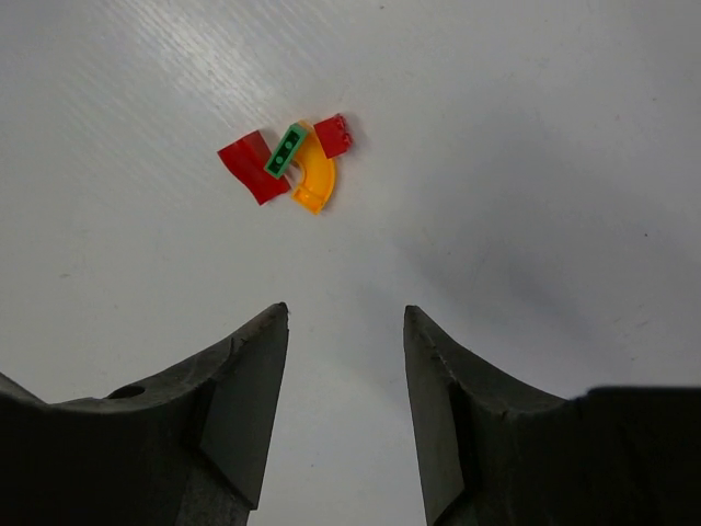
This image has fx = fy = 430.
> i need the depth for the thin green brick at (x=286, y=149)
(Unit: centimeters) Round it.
19 cm
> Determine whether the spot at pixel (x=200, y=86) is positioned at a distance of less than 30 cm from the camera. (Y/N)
Y
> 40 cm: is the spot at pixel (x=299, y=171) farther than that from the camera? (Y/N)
N
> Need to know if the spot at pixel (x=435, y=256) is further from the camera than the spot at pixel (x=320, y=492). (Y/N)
N
